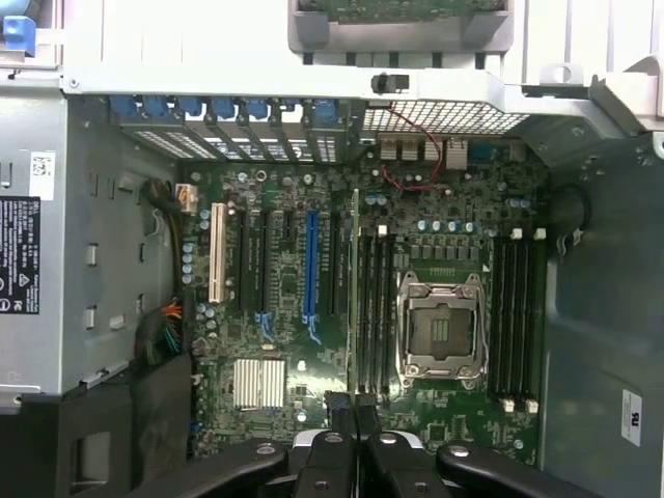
**Question:** distance camera the CPU socket at (441, 323)
Use inches. Roughly is fine. Leave out the unit.
**Answer:** 14

**Question:** Please give distance of the surface at (148, 367) from the CPU socket at (441, 323). Use inches. Roughly is fine. Leave out the unit.
**Answer:** 9

**Question:** I'm wondering how far the surface at (145, 258) is from the surface at (619, 83). Use inches. Roughly is fine. Leave out the unit.
**Answer:** 13

**Question:** The surface at (619, 83) vs the surface at (474, 435): is the first one nearer the camera?
**Answer:** yes

**Question:** Tell me the distance from the viewpoint to the surface at (340, 61). Use inches. Roughly is fine. Leave out the unit.
**Answer:** 15

**Question:** Looking at this photo, what's the depth of the surface at (573, 93)? Use inches. Roughly is fine. Leave out the unit.
**Answer:** 9

